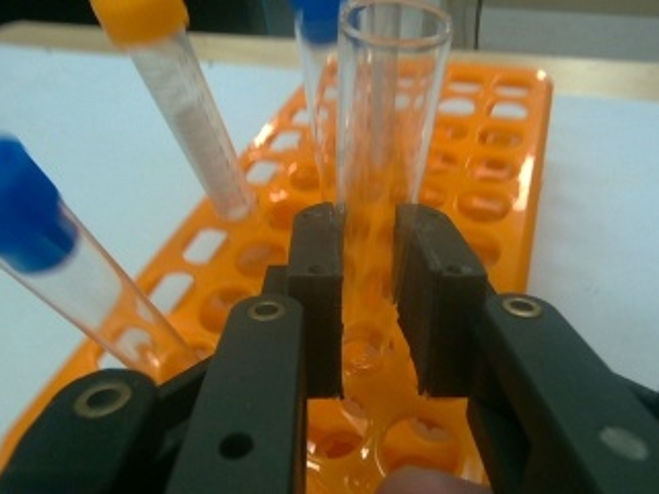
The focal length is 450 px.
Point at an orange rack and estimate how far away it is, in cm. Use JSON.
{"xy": [382, 429], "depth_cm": 11.1}
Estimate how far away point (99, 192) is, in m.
0.274
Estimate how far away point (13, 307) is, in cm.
21.6
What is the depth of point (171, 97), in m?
0.127
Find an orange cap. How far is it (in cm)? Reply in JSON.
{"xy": [136, 21], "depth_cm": 10.8}
